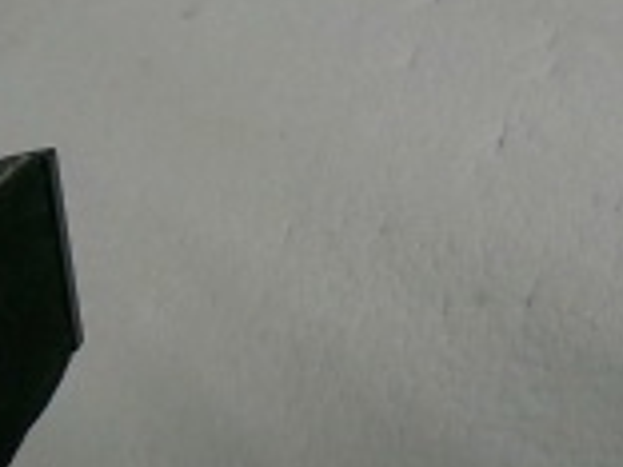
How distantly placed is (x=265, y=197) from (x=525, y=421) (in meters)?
0.062

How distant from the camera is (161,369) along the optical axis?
14.8 cm

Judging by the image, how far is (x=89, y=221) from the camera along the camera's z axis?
0.168 metres

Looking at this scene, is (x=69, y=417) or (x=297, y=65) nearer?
(x=69, y=417)

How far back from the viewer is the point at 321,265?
15.2 centimetres

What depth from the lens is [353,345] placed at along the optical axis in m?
0.143

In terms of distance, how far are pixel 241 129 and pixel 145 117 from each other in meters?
0.021

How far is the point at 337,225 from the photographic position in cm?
15.6

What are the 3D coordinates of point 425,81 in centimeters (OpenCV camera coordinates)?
(2.3, -3.0, 17.0)

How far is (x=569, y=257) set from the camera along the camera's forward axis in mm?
143

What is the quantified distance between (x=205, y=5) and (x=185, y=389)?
0.091 m

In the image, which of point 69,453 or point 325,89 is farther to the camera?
point 325,89

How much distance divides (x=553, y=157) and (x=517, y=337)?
0.036 meters

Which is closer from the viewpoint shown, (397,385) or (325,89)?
(397,385)

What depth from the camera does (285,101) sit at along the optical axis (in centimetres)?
17.4

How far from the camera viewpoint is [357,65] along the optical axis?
175 millimetres

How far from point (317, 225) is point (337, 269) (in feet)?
0.034

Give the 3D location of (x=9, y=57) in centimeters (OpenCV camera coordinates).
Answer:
(-6.7, -4.0, 19.8)

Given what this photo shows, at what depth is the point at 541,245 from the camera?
0.476 ft

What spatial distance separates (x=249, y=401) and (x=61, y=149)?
0.070m

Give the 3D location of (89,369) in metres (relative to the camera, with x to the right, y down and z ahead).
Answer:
(-0.036, 0.022, 0.151)
